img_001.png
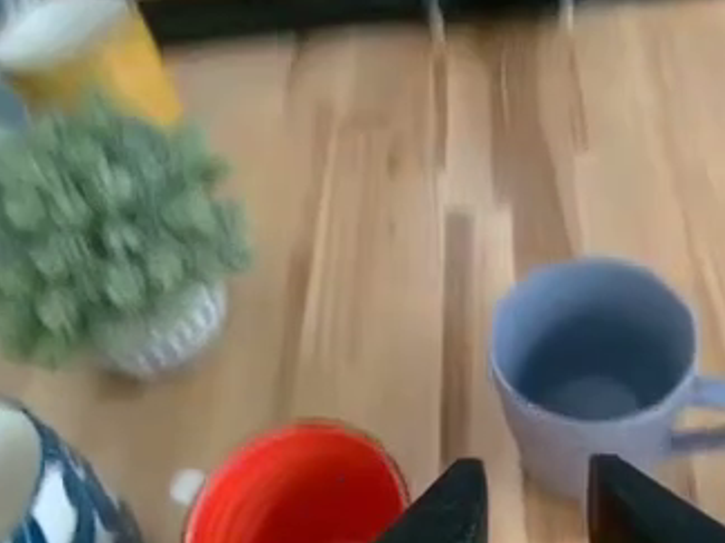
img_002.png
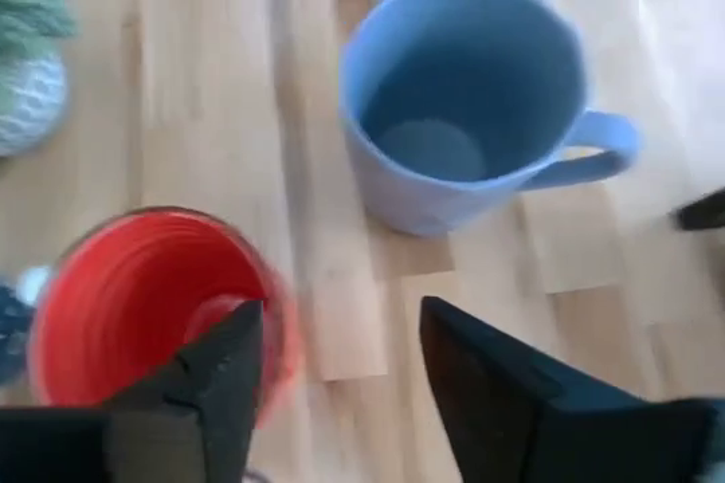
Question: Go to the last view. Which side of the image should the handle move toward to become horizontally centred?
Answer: Left.

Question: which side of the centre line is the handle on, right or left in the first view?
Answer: Right.

